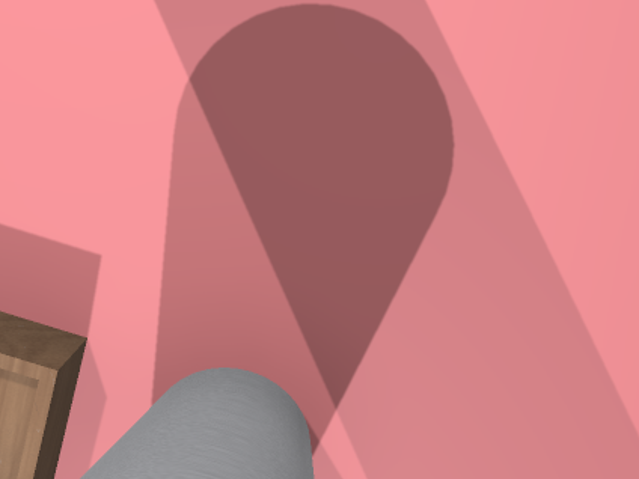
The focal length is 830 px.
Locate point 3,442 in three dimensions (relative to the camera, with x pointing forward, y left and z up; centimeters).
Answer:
(32.5, 12.3, -7.9)

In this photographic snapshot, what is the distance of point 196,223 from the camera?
300 millimetres

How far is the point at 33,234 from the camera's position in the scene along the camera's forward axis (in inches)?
12.02

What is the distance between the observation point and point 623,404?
1.005ft

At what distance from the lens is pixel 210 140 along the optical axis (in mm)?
292

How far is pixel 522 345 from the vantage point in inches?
11.94

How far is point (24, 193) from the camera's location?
0.989ft

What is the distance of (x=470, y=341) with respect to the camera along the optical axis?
304mm

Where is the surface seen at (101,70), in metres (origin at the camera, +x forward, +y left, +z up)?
(0.288, 0.074, 0.058)

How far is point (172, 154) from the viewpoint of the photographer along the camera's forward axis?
0.29 metres

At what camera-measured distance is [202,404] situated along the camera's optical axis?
271 mm

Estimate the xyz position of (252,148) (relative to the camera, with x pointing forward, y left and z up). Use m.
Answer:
(0.292, 0.023, 0.032)
